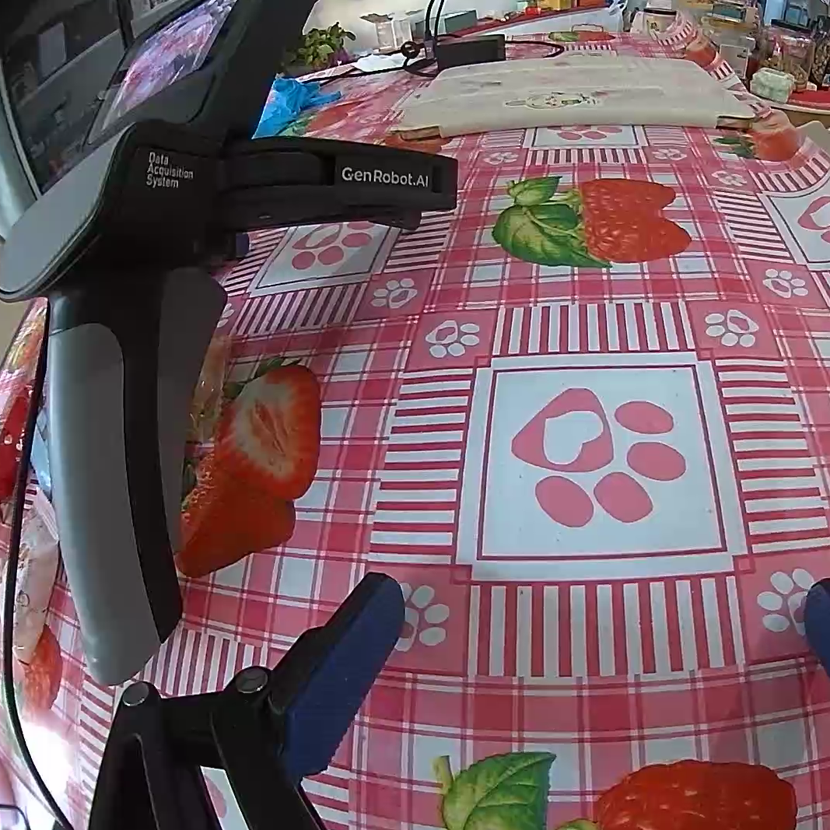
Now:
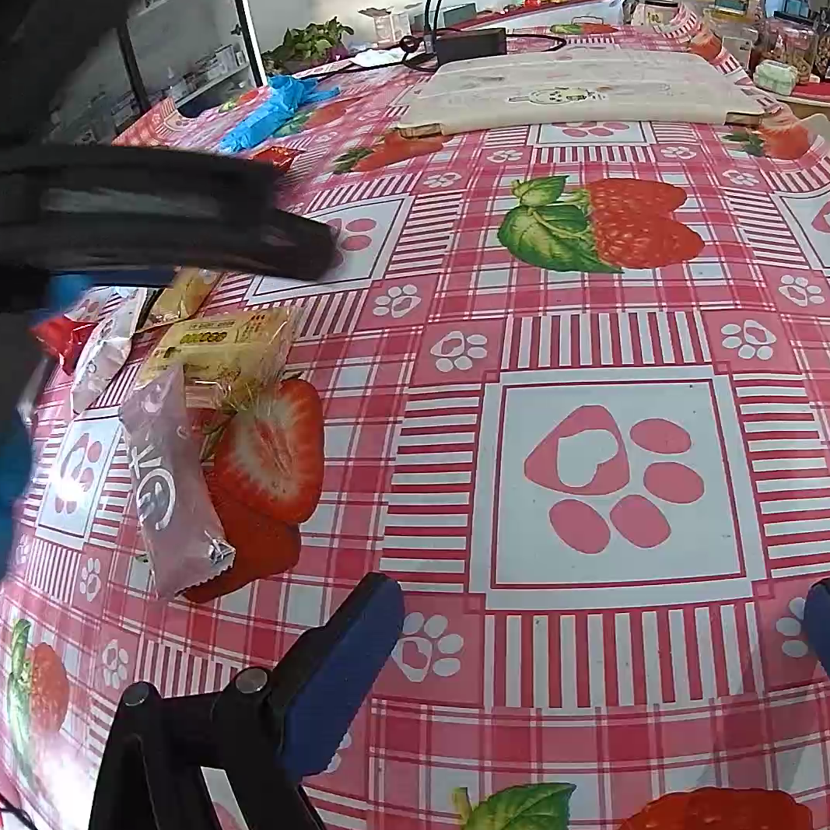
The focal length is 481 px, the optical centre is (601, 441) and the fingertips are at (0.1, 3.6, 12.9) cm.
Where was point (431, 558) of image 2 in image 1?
[420, 531]
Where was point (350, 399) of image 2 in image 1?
[347, 383]
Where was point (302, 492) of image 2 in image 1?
[297, 470]
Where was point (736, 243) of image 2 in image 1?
[722, 239]
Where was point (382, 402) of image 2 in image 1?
[377, 386]
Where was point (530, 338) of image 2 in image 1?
[521, 327]
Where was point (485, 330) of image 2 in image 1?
[477, 319]
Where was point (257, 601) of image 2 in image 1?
[251, 574]
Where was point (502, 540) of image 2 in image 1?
[489, 514]
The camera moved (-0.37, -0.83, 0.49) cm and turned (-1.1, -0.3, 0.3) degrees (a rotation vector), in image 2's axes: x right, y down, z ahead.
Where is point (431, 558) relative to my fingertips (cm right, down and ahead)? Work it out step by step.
In image 1: (420, 531)
Lens distortion: small
With the camera's turn undone = (420, 531) rotated by (1.1, 0.3, -0.3) degrees = (424, 522)
Disparity in y = 522 - 558 = -36 px
Pixels from centre = 522 - 441 = 81 px
Depth = (focal length · move down - pixels from centre · move ahead) / disparity = (481 · (-0.83) - 81 · 0.49) / (-36) = (-399.23 - 39.69) / (-36) = -438.92 / (-36) = 12.2 cm
Right of the camera ≈ -4.6 cm
Down from the camera ≈ 3.2 cm
From the fingertips = (right, down, depth) - fingertips = (-4.6, 3.2, 12.2) - (0.1, 3.6, 12.9) = (-4.7, -0.4, -0.7) cm
If I closed now, would that point be between the fingertips? maybe
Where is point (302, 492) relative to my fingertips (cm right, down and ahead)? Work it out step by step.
In image 1: (297, 470)
Lens distortion: too large to triangulate
Depth ≈ 12.5 cm
Right of the camera ≈ -9.1 cm
Down from the camera ≈ 1.6 cm
From the fingertips = (right, down, depth) - fingertips = (-9.1, 1.6, 12.5) - (0.1, 3.6, 12.9) = (-9.2, -2.0, -0.4) cm
If I closed now, would that point be between the fingertips? no
